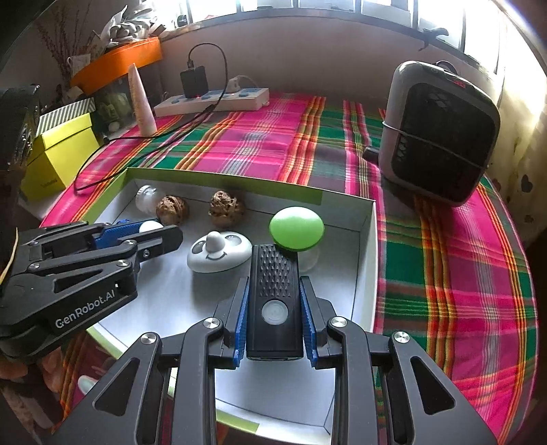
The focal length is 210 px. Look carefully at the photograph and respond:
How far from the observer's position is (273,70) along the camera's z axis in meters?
0.39

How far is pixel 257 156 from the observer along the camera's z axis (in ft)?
0.75

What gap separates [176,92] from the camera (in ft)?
1.51

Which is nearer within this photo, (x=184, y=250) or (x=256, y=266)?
(x=256, y=266)

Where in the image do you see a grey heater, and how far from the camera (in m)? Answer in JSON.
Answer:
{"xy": [440, 134], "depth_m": 0.121}

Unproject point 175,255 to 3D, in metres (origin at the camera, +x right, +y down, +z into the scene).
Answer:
(-0.075, 0.020, 0.152)

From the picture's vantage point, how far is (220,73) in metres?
0.41

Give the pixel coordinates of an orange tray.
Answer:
[116,62]

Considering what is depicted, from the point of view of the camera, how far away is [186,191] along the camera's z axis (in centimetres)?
18.0

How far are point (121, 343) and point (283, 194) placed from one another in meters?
0.17

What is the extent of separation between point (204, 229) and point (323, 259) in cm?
9.6

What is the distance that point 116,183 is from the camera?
0.567ft

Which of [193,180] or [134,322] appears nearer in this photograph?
[134,322]

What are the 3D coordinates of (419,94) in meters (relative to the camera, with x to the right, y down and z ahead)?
(0.119, -0.109, 0.112)

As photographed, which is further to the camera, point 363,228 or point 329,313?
point 363,228

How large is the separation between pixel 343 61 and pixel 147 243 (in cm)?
49.3

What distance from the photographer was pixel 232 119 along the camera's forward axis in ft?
1.00

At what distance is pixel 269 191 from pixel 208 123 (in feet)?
0.76

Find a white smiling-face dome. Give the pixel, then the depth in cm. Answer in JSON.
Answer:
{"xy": [218, 253], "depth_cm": 12.6}

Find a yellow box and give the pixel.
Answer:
[62,153]

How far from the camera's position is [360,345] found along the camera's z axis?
0.205 feet
